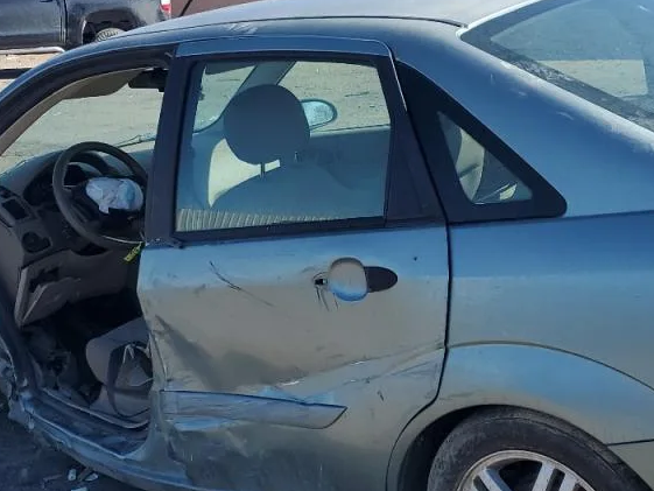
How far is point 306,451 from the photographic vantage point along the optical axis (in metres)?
3.33

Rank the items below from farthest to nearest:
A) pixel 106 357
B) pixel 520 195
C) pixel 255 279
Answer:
1. pixel 106 357
2. pixel 255 279
3. pixel 520 195

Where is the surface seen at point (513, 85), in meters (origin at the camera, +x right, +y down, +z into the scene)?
(0.47, -0.40, 2.92)

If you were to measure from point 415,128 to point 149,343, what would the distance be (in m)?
1.20

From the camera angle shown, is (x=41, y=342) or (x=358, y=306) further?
(x=41, y=342)

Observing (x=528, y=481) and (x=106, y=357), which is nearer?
(x=528, y=481)

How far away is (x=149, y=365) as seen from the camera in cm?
439

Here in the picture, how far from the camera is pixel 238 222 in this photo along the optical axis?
135 inches

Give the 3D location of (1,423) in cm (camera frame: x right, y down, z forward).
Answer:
(-137, 76, 504)

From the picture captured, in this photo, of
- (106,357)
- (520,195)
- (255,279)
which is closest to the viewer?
(520,195)

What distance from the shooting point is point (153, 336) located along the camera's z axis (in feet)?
12.1

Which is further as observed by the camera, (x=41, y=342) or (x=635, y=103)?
(x=41, y=342)

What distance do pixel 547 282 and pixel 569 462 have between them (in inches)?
17.5

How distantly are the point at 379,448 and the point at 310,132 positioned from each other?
3.13 feet

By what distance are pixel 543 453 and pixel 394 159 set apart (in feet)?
2.85

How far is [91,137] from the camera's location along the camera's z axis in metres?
4.86

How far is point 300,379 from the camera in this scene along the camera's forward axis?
3287 millimetres

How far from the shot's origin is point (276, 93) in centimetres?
349

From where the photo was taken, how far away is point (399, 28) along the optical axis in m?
3.21

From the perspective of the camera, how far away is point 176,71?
12.0 feet

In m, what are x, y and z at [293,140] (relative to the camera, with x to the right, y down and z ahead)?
(-0.10, -0.31, 3.45)

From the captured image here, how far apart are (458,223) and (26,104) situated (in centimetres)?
195

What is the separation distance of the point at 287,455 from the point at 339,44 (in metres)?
1.19
